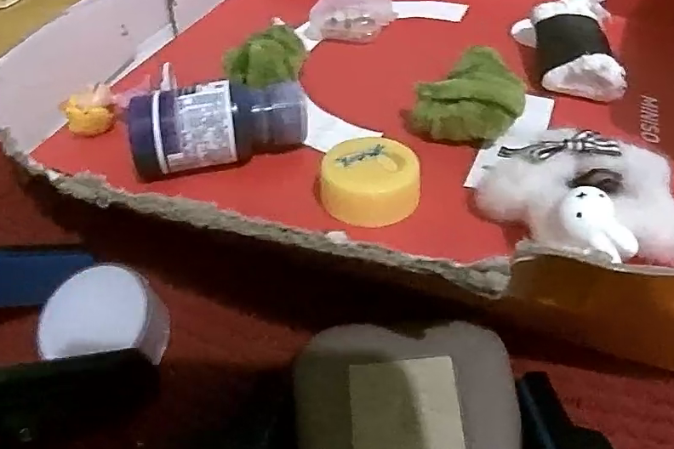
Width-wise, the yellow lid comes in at 2.7 centimetres.
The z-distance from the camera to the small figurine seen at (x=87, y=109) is 17.3 centimetres.
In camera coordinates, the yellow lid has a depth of 14.3 centimetres.
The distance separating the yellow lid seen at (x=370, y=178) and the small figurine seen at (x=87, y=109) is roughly 12.4 centimetres.
